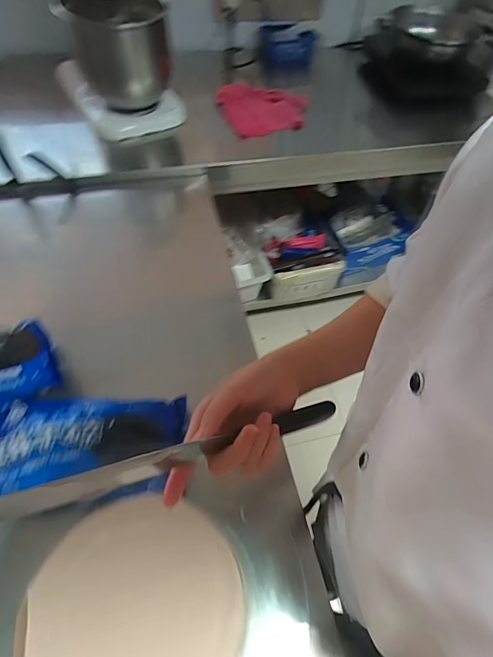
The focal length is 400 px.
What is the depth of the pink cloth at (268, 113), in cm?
108.6
